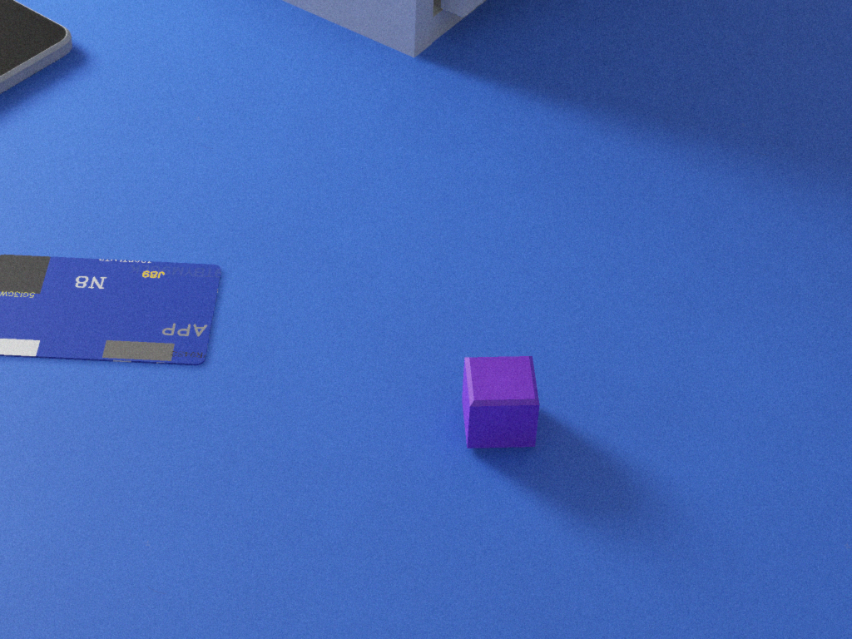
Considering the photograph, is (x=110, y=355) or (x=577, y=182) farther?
(x=577, y=182)

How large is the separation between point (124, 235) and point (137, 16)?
15.1 cm

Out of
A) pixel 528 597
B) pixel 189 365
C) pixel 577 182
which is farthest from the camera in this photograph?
pixel 577 182

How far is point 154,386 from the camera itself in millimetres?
635

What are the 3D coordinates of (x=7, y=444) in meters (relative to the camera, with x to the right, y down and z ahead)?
(-0.143, 0.043, 0.612)

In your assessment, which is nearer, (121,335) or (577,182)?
(121,335)

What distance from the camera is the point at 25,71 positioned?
76.2 centimetres

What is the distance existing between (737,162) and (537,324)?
0.436 feet

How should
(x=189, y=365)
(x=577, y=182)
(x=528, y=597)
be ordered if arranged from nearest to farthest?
1. (x=528, y=597)
2. (x=189, y=365)
3. (x=577, y=182)

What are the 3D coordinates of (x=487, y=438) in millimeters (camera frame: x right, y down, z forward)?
(21, 40, 613)

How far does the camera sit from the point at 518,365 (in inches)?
24.19

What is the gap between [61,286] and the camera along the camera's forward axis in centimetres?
67.0

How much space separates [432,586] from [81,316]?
17.7 cm

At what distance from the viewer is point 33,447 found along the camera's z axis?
2.007ft

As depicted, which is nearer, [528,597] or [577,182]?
[528,597]

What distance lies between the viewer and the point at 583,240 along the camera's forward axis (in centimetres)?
70.0

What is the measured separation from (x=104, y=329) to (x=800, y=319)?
25.8 centimetres

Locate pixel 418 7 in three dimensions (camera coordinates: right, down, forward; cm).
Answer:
(-0.3, -13.4, 77.1)

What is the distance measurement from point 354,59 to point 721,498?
282mm

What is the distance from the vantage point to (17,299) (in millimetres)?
664

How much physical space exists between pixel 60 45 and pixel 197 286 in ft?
0.533

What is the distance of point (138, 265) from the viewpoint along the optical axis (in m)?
0.680

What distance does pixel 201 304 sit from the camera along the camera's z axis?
0.665 m
